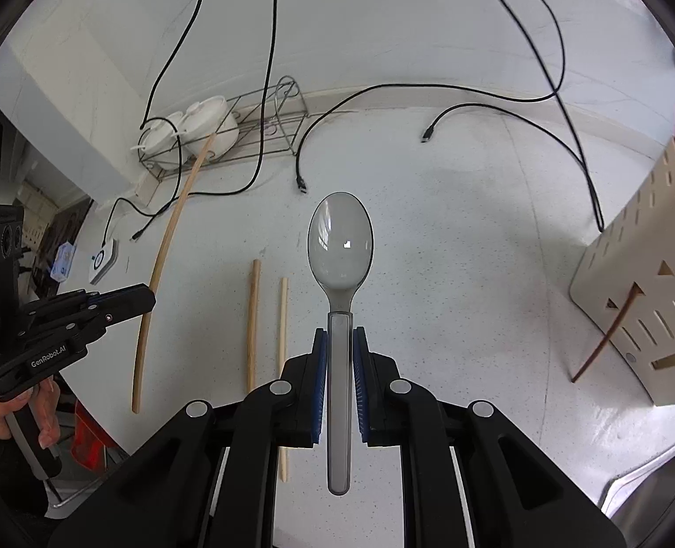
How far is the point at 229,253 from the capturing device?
30.1cm

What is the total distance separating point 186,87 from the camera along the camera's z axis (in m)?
0.33

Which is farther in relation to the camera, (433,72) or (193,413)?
(433,72)

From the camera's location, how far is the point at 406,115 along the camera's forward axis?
326mm

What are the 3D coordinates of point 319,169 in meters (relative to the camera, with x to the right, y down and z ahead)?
(-0.023, -0.130, 0.320)

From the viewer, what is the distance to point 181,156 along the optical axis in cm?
33.1

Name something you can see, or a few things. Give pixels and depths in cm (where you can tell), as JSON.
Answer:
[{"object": "white speckled countertop", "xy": [471, 213], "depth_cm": 24.5}, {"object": "cream utensil holder", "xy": [639, 292]}]

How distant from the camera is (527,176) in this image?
24.4 centimetres

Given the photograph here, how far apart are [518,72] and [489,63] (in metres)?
0.04

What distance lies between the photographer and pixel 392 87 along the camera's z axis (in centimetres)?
30.7

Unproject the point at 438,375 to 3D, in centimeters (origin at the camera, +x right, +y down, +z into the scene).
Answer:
(8.1, 8.2, 19.7)

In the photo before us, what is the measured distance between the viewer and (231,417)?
69 millimetres

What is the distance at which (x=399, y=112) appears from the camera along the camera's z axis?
0.33 m

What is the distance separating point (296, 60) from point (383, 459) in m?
0.47

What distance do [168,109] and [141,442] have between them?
0.56 meters

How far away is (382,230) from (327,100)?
237 millimetres

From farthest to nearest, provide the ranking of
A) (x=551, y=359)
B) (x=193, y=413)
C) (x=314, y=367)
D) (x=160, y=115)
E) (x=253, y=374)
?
(x=160, y=115) > (x=253, y=374) > (x=551, y=359) > (x=314, y=367) > (x=193, y=413)
